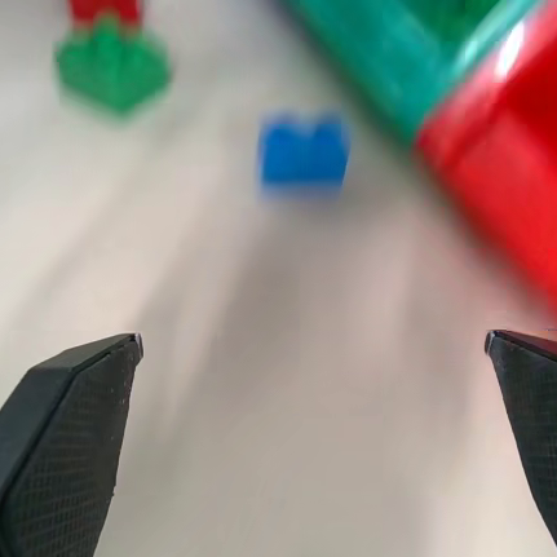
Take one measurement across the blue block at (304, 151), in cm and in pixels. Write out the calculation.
Physical size ≈ 3.5 cm
Edge pixels: (257, 151), (348, 151)
Size in pixels = 348 - 257 = 91 px
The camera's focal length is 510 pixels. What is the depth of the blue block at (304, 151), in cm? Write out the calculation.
Depth = focal length * physical size / size in pixels = 510 * 3.5 / 91 = 19.6 cm
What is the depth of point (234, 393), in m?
0.160
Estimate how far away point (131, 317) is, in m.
0.173
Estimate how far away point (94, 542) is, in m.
0.077
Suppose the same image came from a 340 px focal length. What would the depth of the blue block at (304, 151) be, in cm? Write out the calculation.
Depth = focal length * physical size / size in pixels = 340 * 3.5 / 91 = 13.1 cm
